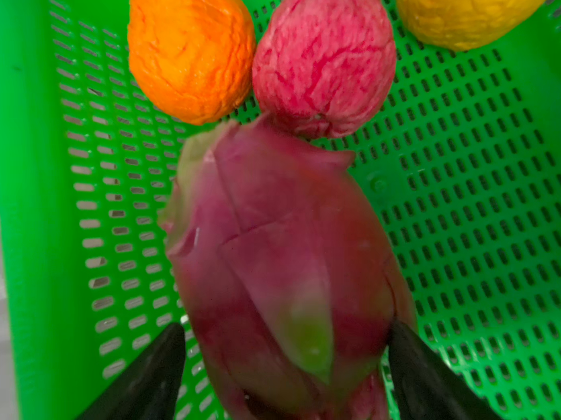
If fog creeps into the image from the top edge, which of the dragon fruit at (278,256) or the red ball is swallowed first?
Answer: the red ball
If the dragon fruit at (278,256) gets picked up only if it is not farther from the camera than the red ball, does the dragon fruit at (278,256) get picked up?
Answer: yes
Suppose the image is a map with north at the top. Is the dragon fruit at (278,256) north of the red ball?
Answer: no
